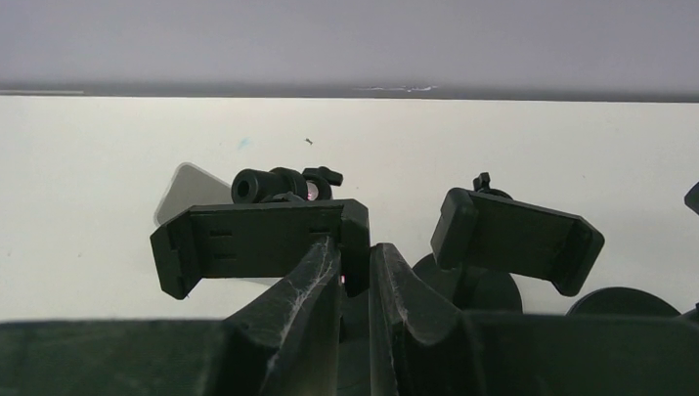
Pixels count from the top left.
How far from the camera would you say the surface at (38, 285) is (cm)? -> 47.3 centimeters.
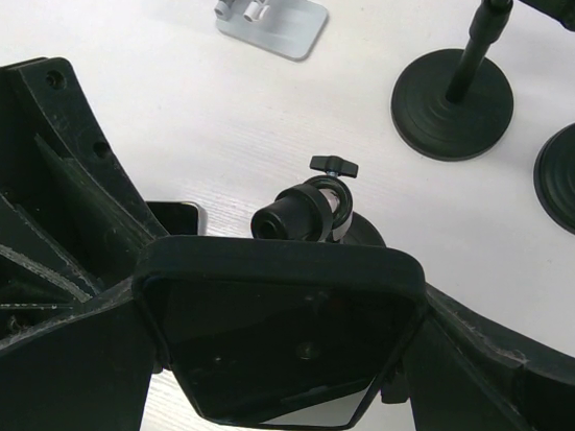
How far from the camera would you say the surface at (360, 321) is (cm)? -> 11.3 centimeters.
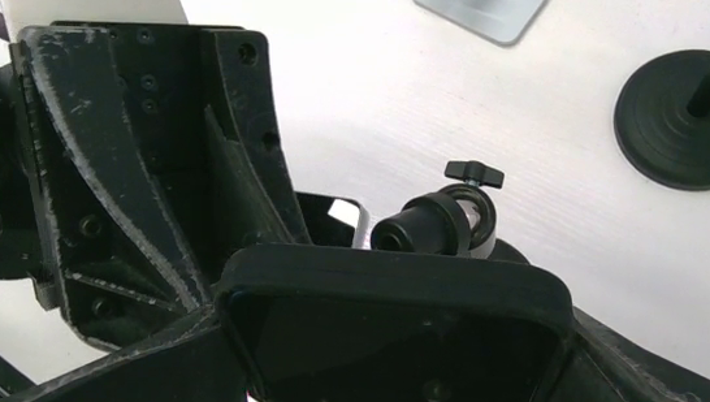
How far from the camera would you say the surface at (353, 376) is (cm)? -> 12.3 centimeters.
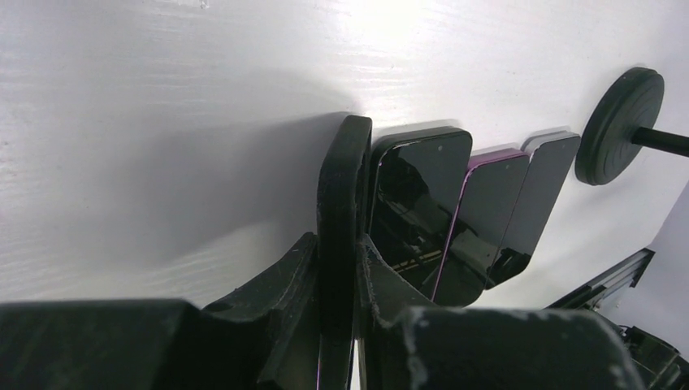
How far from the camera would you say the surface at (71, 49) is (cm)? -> 9.4 centimeters.
